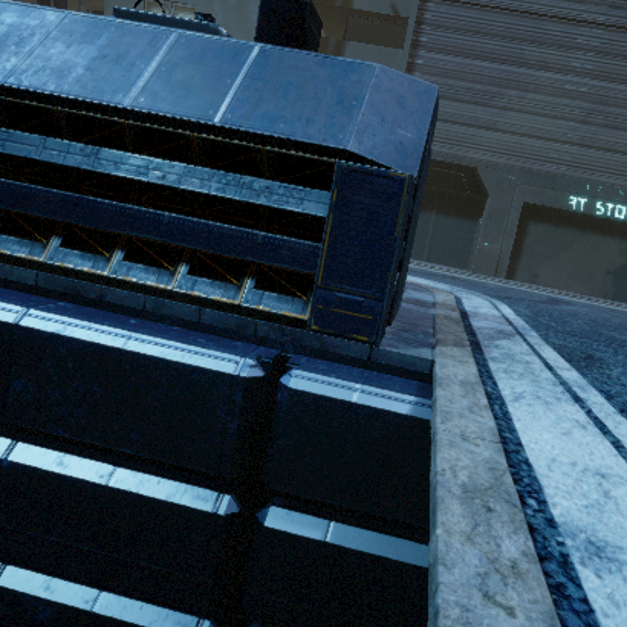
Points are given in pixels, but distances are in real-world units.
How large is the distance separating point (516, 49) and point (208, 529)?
13.5 m

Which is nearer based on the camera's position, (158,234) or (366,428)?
(366,428)

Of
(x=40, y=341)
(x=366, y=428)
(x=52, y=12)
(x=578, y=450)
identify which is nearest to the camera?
(x=578, y=450)

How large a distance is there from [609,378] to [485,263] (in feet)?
32.8

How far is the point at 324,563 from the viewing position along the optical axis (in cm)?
318

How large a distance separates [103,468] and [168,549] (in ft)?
2.29

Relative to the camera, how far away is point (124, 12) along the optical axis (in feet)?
16.8

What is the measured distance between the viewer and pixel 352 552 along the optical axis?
3126 millimetres

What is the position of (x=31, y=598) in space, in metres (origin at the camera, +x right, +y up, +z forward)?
(-1.93, -1.99, 3.77)

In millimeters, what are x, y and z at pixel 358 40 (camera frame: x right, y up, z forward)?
(1604, 9280, 16338)

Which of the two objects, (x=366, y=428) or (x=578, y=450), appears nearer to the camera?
(x=578, y=450)

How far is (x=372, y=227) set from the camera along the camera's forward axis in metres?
3.21

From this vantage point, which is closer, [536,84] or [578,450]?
[578,450]

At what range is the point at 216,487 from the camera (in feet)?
11.3

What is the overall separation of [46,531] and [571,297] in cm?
1185

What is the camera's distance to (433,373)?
10.2 feet

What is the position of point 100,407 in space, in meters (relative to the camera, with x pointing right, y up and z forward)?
(-1.35, -0.60, 3.40)

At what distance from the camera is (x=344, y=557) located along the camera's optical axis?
3146 mm

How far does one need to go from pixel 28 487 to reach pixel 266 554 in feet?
5.55

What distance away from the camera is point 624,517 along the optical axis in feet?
5.11

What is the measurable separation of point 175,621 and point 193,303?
2199 millimetres

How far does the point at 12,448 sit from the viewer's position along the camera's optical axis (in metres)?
3.68

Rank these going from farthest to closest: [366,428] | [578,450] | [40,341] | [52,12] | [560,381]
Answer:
[52,12] → [40,341] → [560,381] → [366,428] → [578,450]
